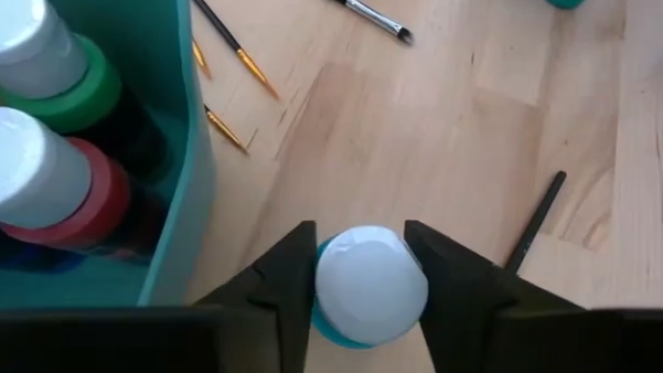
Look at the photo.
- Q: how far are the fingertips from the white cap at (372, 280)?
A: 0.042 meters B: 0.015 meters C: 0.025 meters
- C
